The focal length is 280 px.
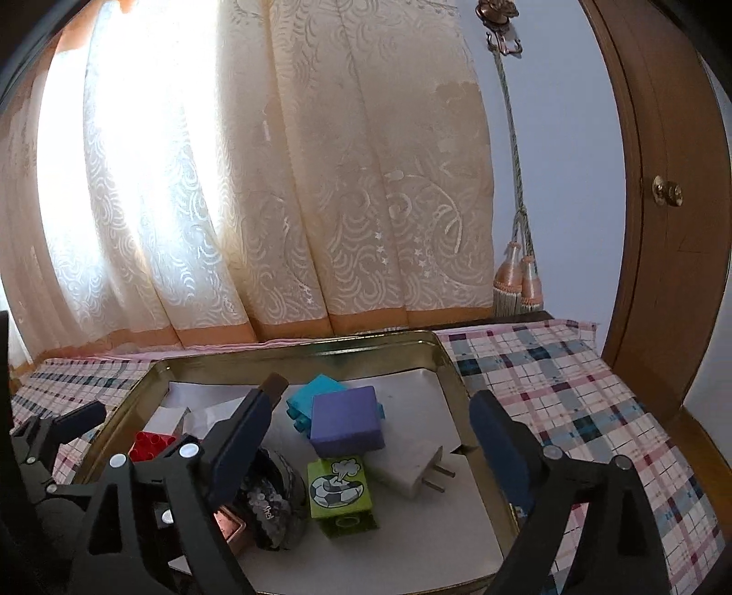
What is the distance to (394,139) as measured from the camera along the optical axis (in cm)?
23.7

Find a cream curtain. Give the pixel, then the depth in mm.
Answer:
[275, 183], 259 mm

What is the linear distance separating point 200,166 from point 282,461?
31.5cm

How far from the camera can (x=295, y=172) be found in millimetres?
254

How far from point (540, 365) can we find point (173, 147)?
18.23 inches

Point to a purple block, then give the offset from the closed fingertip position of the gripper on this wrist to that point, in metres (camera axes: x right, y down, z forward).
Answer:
(346,419), offset (-0.014, 0.022, 0.021)

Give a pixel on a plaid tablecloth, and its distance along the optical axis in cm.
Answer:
[572, 389], 20.1 cm

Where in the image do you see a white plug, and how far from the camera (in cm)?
(414, 467), 14.2 cm

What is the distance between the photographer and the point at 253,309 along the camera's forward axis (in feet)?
1.112

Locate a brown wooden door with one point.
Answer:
(668, 192)

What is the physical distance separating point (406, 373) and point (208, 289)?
0.851ft

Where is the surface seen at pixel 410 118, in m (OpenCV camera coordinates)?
(0.040, -0.193, 0.225)

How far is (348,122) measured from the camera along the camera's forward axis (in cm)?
22.6

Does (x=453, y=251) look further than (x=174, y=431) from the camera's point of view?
Yes

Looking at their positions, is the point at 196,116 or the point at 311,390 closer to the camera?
the point at 311,390

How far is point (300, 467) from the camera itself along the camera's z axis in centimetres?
17.3

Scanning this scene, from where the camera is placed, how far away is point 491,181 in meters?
0.257

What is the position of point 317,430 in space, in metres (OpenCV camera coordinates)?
(-0.029, 0.064, 0.146)

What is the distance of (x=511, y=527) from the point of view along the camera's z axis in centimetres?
8.4

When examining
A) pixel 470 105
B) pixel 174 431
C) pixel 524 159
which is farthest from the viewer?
pixel 524 159

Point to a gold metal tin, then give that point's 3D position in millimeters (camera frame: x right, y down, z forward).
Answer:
(298,350), at (-62, 31, 241)

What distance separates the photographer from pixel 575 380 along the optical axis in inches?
8.28

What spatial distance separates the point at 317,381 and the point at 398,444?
0.082 metres
